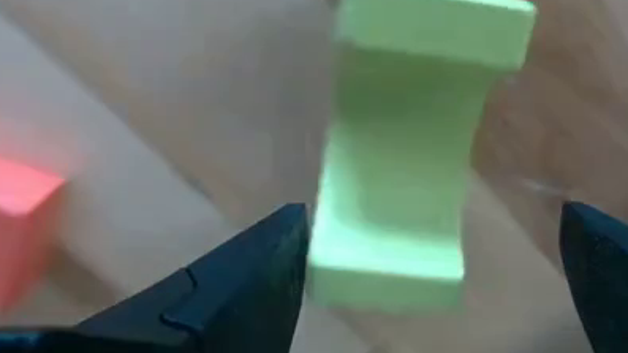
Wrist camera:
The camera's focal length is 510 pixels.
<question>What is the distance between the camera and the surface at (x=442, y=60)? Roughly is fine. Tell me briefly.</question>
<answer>Looks like 8 centimetres.</answer>
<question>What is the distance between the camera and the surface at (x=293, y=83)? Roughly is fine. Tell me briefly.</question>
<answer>Looks like 11 centimetres.</answer>
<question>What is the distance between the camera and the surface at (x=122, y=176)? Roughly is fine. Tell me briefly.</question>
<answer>Looks like 12 centimetres.</answer>
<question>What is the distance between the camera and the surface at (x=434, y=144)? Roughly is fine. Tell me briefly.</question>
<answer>Looks like 10 centimetres.</answer>
